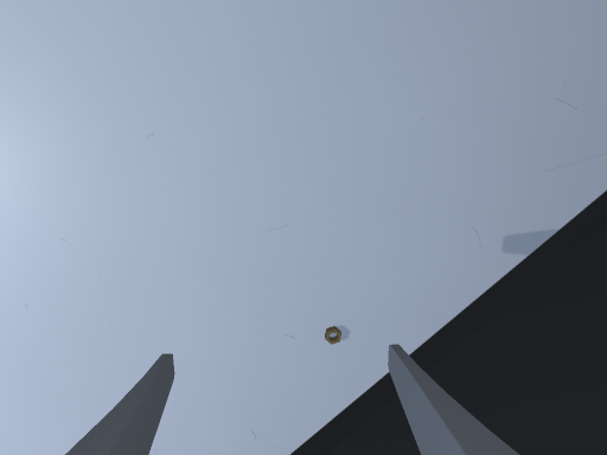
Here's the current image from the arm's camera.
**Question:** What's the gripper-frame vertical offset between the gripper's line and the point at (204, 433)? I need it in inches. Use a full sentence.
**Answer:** In end-effector coordinates, the vertical delta from the gripper's pointing axis to the point at (204, 433) is 5.3 inches down.

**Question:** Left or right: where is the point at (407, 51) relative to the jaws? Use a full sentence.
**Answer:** Compared with the jaws, the point at (407, 51) is off to the right.

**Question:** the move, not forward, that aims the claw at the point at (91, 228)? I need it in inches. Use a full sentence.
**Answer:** Centering the claw on the point at (91, 228) means moving it 4.4 inches left and 0.6 inches up.

